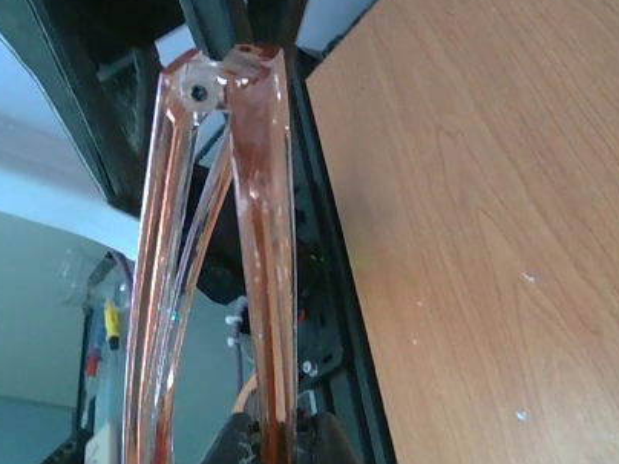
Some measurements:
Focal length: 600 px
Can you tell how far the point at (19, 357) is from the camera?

Around 50.6 inches

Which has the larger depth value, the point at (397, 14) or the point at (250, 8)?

The point at (397, 14)

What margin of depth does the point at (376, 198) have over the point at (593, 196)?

Around 5.9 inches

